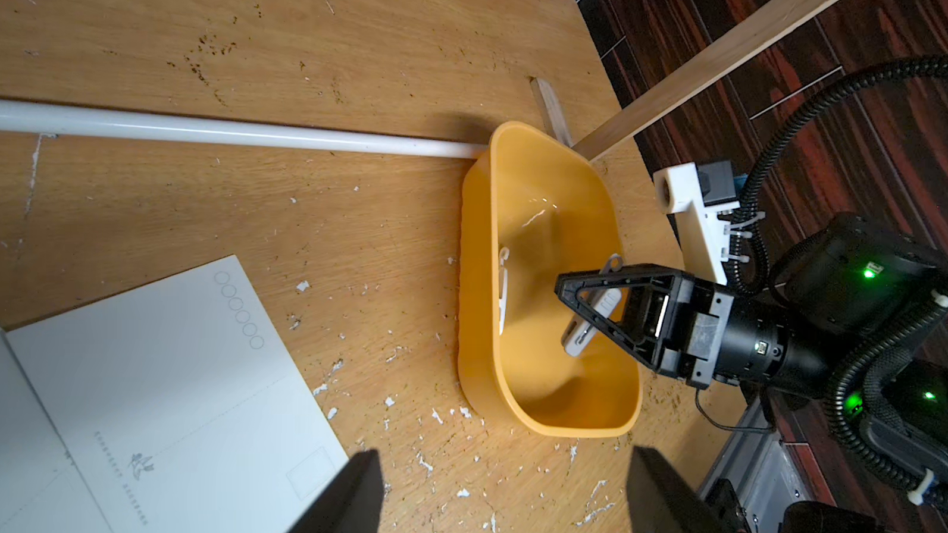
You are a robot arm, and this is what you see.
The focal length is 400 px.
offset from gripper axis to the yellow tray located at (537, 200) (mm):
right by 43; down by 67
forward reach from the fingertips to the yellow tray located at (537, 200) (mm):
339
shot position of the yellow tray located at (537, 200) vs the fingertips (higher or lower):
higher
